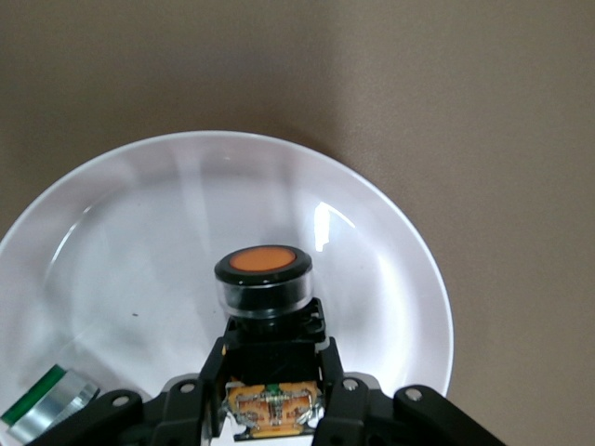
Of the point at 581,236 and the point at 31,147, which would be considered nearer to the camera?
the point at 31,147

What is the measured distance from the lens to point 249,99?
0.452 feet

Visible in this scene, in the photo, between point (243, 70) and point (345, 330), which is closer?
point (243, 70)

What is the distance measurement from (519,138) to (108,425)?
17.7 centimetres

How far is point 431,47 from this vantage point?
5.43 inches

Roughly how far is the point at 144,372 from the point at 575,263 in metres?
0.200

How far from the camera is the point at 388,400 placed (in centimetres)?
11.4

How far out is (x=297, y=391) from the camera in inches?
4.86

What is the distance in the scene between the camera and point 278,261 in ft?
0.408

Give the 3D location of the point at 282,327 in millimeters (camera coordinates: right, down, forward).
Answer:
(-6, 35, 122)

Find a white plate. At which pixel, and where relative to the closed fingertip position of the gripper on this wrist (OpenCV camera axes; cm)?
(409, 252), offset (5.4, -4.9, -2.1)

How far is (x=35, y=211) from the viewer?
0.123 m

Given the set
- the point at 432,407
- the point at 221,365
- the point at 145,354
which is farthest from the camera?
the point at 145,354

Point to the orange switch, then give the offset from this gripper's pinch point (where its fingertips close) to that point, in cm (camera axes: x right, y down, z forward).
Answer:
(262, 280), offset (-0.1, -4.2, -5.0)

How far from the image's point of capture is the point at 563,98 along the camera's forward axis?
14.6cm

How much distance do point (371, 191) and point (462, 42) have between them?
7.0 centimetres

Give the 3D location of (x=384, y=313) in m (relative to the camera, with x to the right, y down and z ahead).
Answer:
(0.037, 0.039, 0.155)

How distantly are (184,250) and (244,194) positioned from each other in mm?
34

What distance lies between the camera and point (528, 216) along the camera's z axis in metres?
0.156
